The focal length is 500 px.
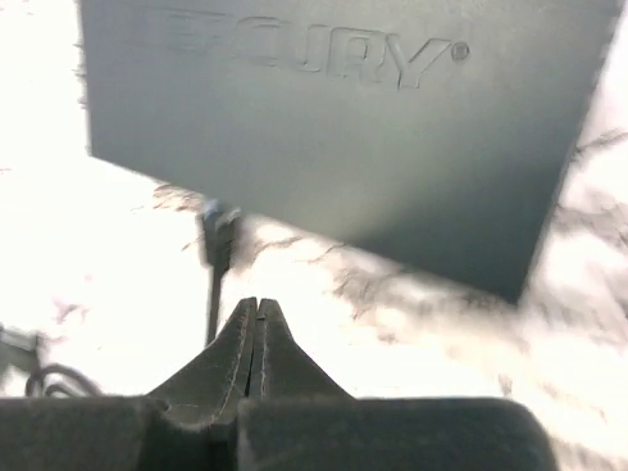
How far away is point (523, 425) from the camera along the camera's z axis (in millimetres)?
33

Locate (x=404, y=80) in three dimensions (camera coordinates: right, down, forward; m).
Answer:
(0.021, -0.037, 0.123)

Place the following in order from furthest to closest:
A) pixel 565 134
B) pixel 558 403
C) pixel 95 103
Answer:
pixel 95 103 > pixel 558 403 > pixel 565 134

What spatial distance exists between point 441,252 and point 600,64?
2.10 inches

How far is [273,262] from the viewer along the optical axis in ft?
0.651

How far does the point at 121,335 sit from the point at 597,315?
0.233 meters

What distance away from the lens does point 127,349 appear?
10.95 inches

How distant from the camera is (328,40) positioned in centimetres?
13.0

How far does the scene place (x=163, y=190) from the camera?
22.0 centimetres

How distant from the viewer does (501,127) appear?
0.378 feet

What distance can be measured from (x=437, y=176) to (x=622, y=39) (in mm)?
51

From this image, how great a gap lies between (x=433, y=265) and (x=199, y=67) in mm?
92

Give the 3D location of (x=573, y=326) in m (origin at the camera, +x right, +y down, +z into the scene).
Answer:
(0.073, 0.026, 0.146)

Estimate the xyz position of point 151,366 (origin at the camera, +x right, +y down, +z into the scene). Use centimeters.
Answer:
(-9.0, 7.2, 27.1)

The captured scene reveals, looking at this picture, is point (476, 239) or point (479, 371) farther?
point (479, 371)

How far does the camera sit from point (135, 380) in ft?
0.934

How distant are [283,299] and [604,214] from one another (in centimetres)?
11.5

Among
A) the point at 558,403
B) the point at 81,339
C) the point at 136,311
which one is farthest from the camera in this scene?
the point at 81,339

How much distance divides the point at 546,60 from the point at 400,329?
0.100m

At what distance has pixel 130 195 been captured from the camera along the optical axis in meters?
0.233

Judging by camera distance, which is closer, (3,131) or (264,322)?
(264,322)

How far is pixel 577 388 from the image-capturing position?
151 mm

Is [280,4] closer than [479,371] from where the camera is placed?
Yes
